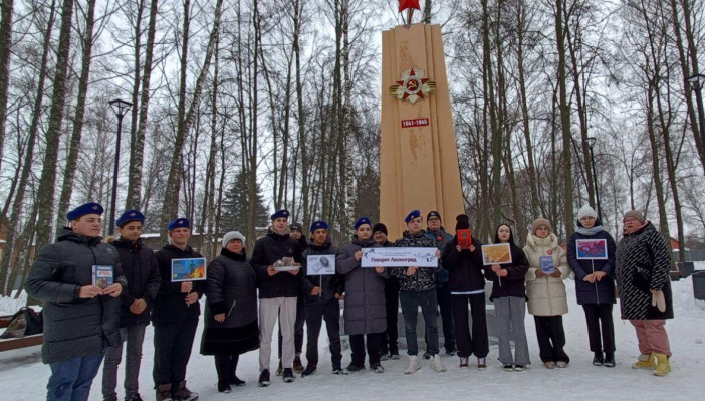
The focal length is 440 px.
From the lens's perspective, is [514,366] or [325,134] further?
[325,134]

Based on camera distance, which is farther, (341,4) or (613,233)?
(613,233)

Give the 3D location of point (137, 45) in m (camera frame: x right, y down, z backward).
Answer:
(-5.77, -4.15, -11.87)

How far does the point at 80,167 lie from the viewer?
22407 millimetres

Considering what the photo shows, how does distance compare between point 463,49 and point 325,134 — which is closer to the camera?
point 463,49

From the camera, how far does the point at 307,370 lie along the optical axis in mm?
4927

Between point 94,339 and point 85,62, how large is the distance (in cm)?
928

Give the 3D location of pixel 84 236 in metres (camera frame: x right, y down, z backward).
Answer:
(-2.12, 0.29, -3.52)

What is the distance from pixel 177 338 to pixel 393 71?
623 cm

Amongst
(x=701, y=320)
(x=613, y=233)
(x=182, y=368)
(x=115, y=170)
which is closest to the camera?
(x=182, y=368)

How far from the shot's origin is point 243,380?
193 inches

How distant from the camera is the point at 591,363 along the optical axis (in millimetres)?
4952

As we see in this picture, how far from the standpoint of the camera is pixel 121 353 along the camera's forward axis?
4.01m

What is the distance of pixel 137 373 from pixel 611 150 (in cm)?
3447

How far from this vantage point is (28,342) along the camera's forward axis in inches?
245

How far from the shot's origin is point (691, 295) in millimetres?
9261

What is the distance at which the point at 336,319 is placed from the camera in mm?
5012

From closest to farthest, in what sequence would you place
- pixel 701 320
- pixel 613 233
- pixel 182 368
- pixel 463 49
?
pixel 182 368, pixel 701 320, pixel 463 49, pixel 613 233

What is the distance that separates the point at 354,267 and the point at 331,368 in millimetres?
1295

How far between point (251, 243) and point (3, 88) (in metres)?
9.55

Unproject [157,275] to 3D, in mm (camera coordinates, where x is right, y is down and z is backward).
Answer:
(-1844, 710, -4204)

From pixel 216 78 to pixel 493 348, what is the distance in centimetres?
1367

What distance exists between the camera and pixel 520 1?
14616 millimetres
